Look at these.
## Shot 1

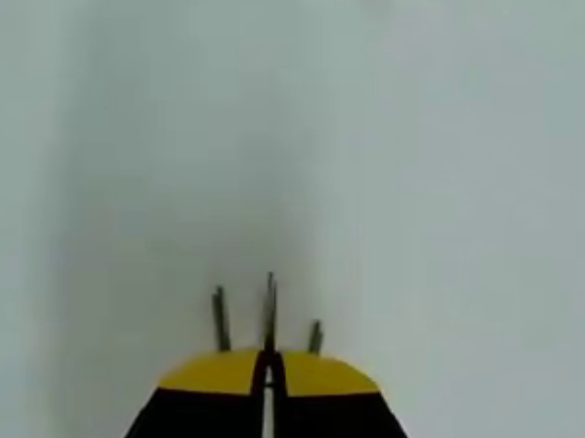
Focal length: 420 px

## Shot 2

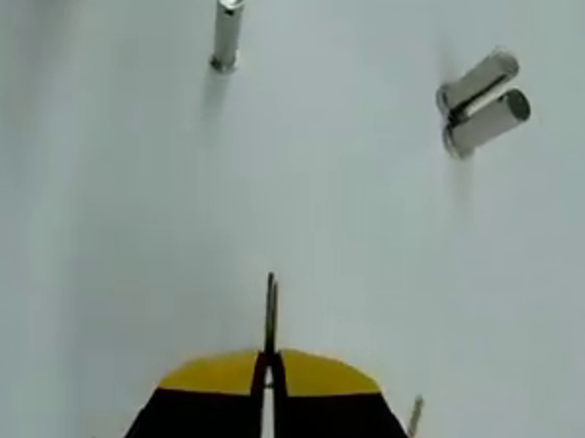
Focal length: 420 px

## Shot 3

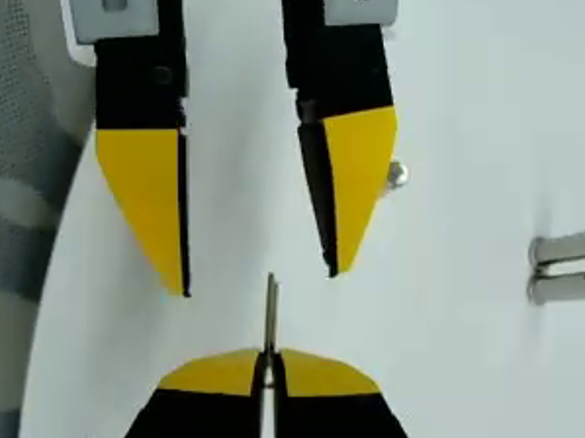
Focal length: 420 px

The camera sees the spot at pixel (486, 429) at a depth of 24.7 centimeters.
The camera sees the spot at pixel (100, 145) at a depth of 9.7 centimeters.
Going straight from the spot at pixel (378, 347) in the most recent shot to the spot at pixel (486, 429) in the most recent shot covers 11.3 centimeters.
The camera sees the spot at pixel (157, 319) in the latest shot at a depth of 22.7 centimeters.
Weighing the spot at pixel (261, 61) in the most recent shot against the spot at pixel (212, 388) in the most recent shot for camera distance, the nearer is the spot at pixel (212, 388) in the most recent shot.
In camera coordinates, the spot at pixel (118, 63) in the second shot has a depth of 21.9 centimeters.
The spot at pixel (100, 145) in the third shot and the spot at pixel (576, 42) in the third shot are 45.0 centimeters apart.
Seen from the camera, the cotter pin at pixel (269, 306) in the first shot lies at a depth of 13.7 centimeters.
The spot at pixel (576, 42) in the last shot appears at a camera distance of 33.2 centimeters.
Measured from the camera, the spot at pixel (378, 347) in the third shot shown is 24.6 centimeters away.
